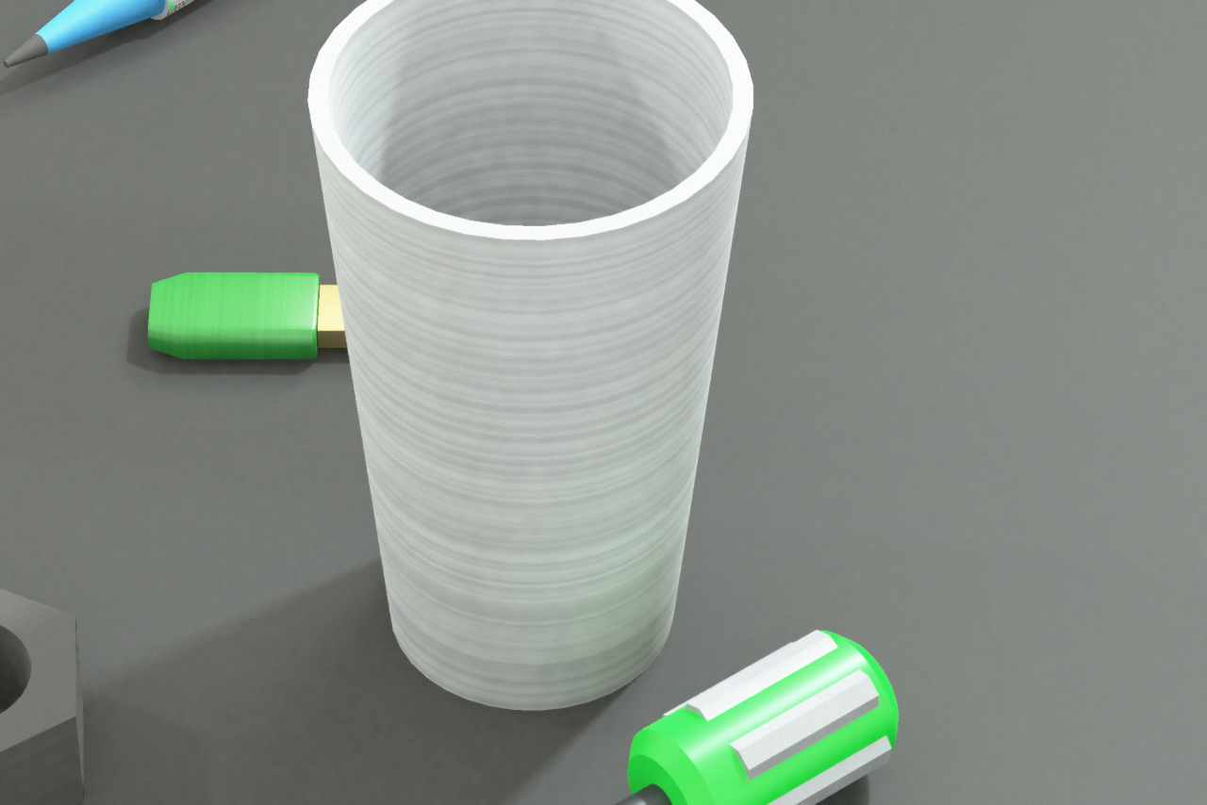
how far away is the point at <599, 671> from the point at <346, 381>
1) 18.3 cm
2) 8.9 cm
2
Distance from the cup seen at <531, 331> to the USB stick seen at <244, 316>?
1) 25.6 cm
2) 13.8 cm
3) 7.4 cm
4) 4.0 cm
2
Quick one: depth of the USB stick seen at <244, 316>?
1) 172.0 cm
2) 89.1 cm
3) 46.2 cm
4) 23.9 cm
2
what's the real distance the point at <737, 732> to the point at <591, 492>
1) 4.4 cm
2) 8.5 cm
1
